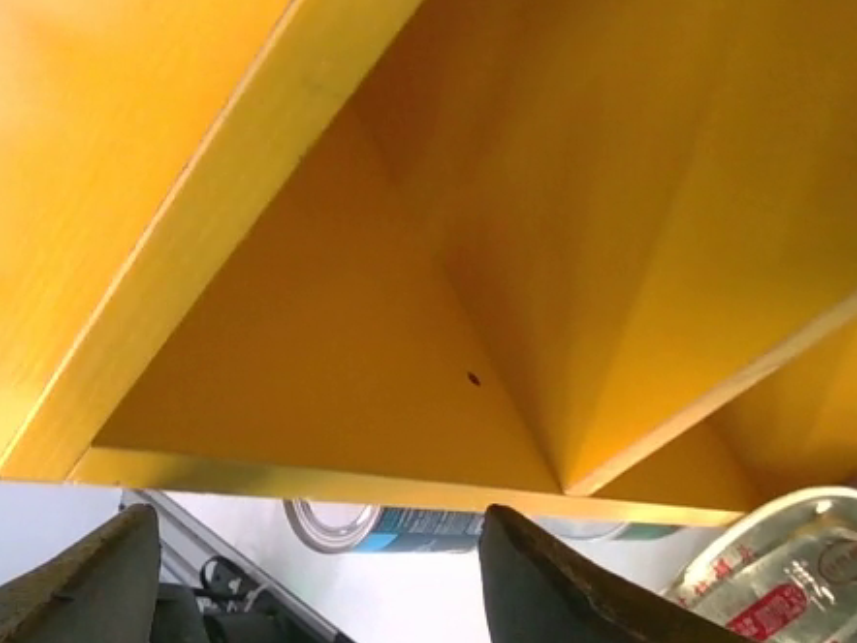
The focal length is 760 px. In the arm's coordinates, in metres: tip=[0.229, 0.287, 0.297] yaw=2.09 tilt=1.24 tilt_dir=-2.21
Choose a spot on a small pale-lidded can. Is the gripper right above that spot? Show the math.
Small pale-lidded can: at (819, 578)
Spot straight below the gripper: (770, 536)
Offset right in the picture ≈ 0.016 m
Offset up in the picture ≈ -0.016 m
Picture right, in the arm's axes = (cos(yaw), sin(yaw)) = (cos(2.09), sin(2.09)) = (-0.496, 0.868)
Picture up, in the arm's axes = (-sin(yaw), cos(yaw)) = (-0.868, -0.496)
Move = offset right × picture right + offset up × picture up = 0.016 × (-0.496, 0.868) + (-0.016) × (-0.868, -0.496) = (0.006, 0.022) m
Target = tip + move = (0.229, 0.287) + (0.006, 0.022) = (0.235, 0.309) m
Distance to move = √(0.006² + 0.022²) = 0.023 m
Lined up (within 0.02 m)? 0.023 ≥ 0.02, so no
